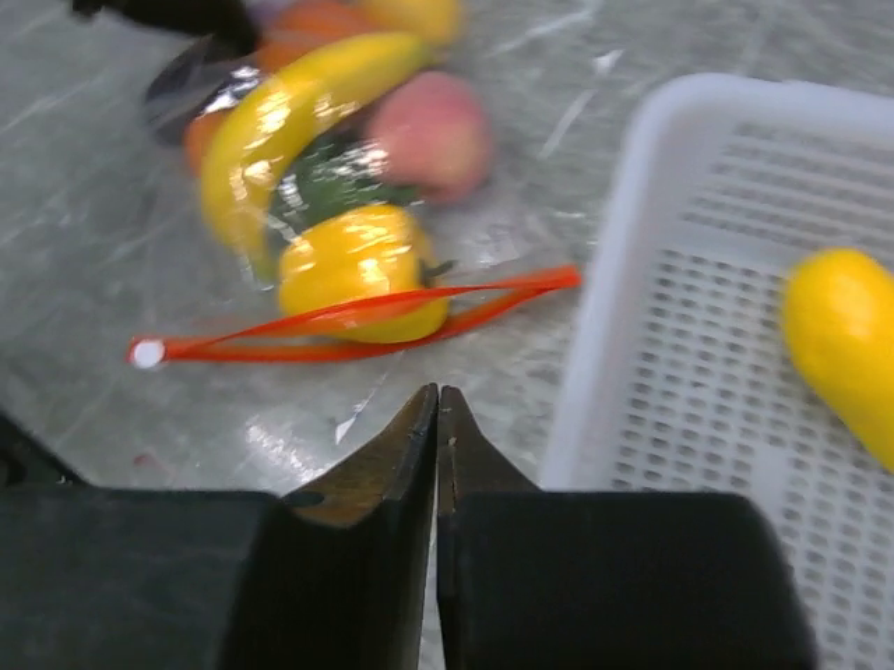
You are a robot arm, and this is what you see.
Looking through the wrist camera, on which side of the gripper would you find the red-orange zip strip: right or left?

right

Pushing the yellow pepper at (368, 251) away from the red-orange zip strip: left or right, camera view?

left

